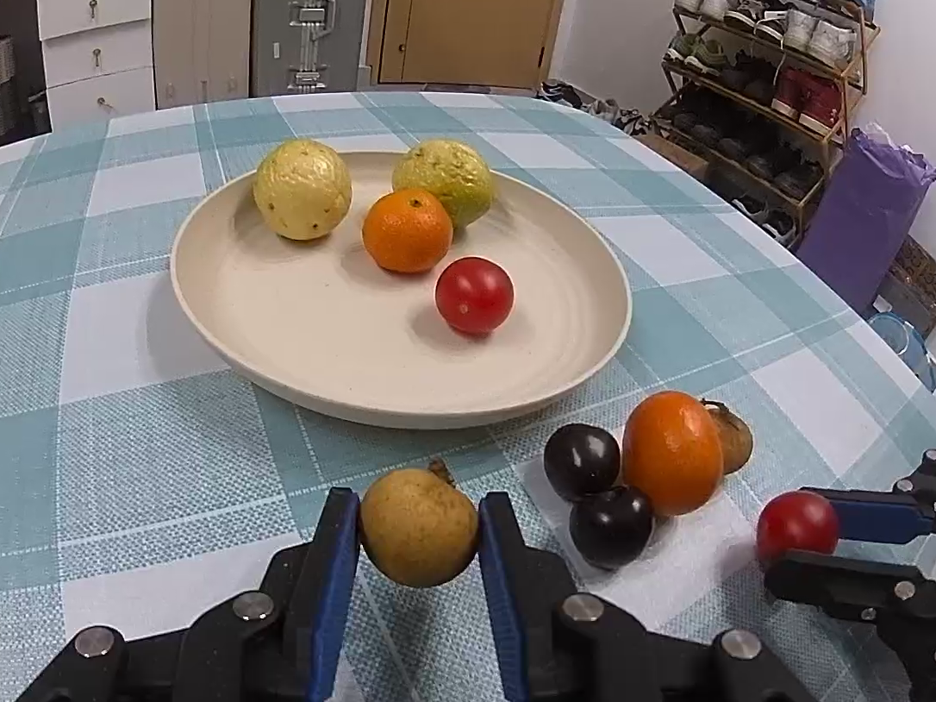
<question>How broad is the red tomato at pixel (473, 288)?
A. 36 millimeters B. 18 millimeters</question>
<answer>A. 36 millimeters</answer>
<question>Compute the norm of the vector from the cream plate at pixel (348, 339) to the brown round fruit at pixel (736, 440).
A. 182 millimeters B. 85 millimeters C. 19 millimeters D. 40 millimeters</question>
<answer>A. 182 millimeters</answer>
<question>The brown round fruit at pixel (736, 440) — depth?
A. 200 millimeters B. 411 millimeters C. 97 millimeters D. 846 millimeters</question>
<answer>A. 200 millimeters</answer>
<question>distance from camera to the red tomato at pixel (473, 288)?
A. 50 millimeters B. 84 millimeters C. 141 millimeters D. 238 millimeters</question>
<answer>D. 238 millimeters</answer>
